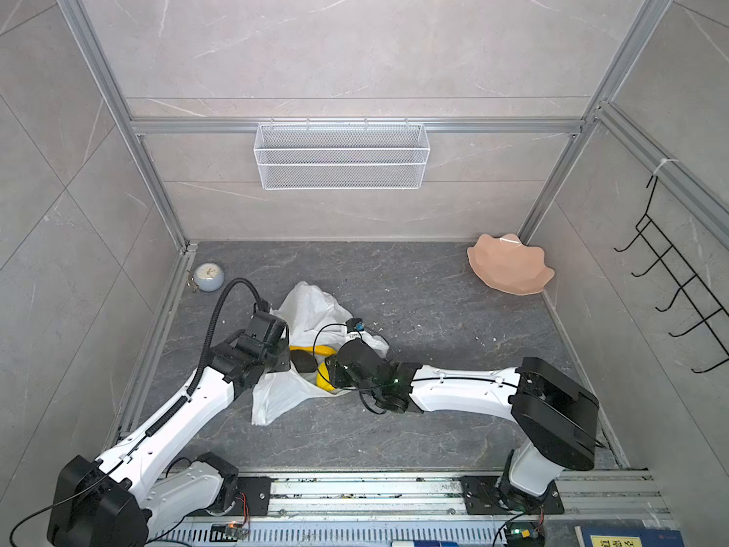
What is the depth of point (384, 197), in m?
1.130
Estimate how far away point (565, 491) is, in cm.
76.8
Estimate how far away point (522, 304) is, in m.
1.063
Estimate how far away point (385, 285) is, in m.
1.110
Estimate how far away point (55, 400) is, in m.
0.720
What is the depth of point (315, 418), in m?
0.858
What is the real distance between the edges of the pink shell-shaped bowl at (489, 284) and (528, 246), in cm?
19.4
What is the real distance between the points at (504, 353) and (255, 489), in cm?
70.4
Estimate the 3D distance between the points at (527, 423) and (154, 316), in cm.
103.4
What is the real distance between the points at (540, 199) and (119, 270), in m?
1.243
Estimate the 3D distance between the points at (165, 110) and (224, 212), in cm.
34.0
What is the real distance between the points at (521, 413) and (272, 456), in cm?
57.1
